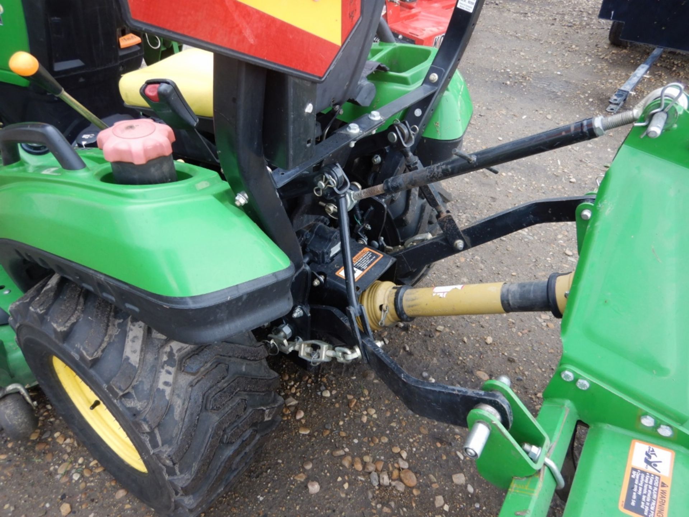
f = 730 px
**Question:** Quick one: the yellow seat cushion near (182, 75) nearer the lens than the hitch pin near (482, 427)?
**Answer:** no

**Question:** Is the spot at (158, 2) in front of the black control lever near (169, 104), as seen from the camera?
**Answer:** yes

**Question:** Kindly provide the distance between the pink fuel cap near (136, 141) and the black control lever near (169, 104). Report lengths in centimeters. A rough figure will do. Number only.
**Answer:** 8

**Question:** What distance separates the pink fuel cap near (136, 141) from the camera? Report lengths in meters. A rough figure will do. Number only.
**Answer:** 1.07

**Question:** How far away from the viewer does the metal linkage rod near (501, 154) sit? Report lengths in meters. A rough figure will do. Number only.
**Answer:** 1.21

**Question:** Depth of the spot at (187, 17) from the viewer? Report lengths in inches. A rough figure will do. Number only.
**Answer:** 33

